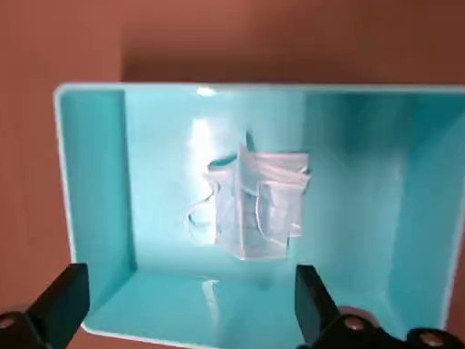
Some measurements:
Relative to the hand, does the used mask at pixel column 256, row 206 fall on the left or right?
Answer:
right
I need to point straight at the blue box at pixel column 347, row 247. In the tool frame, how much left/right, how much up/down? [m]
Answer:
right by 0.149 m and down by 0.074 m
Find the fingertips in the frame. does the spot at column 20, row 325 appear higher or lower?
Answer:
lower
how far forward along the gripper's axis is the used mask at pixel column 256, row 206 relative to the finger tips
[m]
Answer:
0.222 m
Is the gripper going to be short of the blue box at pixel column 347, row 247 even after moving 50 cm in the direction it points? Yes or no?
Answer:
no
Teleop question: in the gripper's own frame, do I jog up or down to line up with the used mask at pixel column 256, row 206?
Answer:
down
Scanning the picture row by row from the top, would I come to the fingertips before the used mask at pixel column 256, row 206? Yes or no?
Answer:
no
